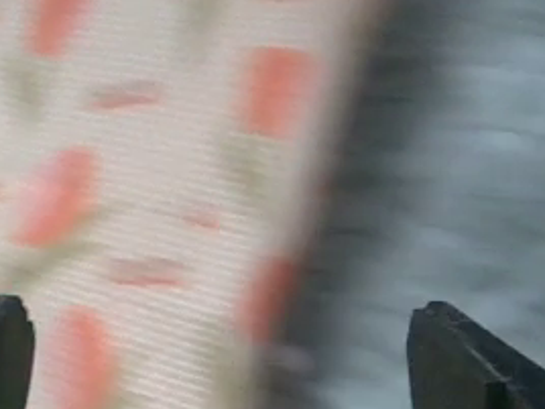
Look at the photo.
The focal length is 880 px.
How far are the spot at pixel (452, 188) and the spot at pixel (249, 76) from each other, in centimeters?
Approximately 6.0 cm
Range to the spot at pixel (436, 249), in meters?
Approximately 0.223 m
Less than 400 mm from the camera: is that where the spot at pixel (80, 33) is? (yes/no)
Yes
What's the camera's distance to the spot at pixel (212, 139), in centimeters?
Approximately 20.9 cm
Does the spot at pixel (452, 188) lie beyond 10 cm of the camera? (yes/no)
Yes
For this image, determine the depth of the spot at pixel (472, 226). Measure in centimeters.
Approximately 22.0 cm
